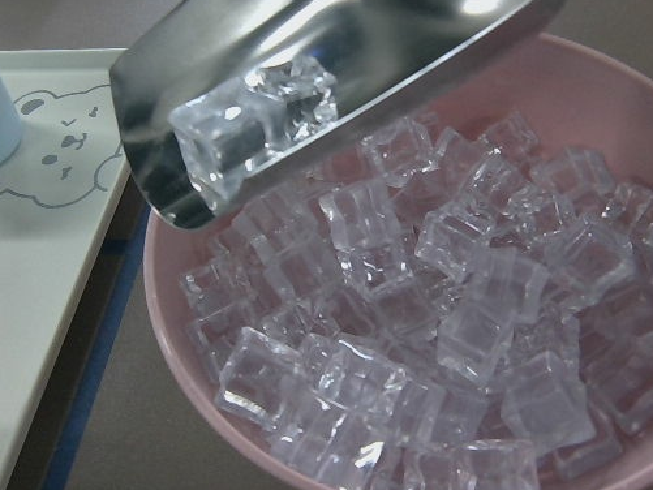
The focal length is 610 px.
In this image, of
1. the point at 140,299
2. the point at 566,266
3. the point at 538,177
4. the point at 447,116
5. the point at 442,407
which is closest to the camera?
the point at 442,407

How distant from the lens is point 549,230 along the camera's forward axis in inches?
9.38

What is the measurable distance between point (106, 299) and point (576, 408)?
8.92 inches

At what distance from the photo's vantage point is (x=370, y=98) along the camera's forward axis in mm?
182

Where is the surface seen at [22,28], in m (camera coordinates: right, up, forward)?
(-0.227, 0.163, 0.459)

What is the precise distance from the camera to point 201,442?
264 millimetres

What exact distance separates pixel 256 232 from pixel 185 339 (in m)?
0.057

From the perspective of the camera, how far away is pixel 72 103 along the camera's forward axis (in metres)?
0.400

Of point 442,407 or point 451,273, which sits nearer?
point 442,407

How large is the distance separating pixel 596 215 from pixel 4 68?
39.6cm

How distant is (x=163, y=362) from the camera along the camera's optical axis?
288 mm

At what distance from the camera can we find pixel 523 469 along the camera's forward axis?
17.3 centimetres

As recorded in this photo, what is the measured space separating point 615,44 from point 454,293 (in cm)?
25.7

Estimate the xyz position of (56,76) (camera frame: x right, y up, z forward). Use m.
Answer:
(-0.183, 0.115, 0.418)

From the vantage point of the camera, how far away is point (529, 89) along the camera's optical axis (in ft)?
0.858

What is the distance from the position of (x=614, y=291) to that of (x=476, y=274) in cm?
4.9

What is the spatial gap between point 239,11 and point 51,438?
198 mm

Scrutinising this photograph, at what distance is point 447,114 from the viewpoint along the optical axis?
0.279 metres

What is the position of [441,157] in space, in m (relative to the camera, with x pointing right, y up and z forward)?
(0.050, 0.039, 0.262)

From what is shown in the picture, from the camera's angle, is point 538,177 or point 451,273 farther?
point 538,177

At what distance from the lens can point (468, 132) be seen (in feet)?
0.920

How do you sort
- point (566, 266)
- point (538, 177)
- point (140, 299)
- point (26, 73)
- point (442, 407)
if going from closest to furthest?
point (442, 407)
point (566, 266)
point (538, 177)
point (140, 299)
point (26, 73)

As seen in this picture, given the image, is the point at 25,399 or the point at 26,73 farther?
the point at 26,73
